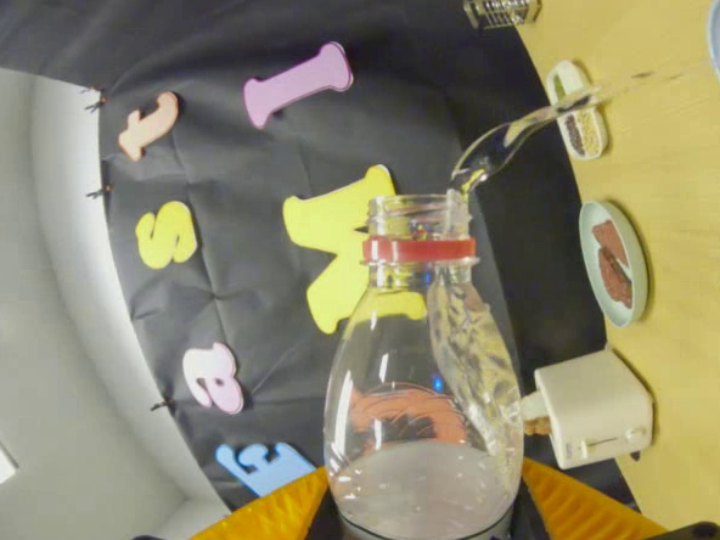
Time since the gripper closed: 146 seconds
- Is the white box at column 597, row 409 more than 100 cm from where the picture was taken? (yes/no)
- No.
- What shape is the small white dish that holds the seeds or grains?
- Oval
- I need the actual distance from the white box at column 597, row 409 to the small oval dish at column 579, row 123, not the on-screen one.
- A string stretched from the white box at column 597, row 409 to the small oval dish at column 579, row 123 would measure 49.6 cm.
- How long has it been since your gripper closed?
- It has been 146 seconds since my gripper closed.
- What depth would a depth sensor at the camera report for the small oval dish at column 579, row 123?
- The depth at the small oval dish at column 579, row 123 is 51.0 cm.
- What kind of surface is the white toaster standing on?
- It is standing on a light, wood-coloured tabletop.
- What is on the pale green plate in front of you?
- There are brown pieces, possibly food, on the pale green plate.
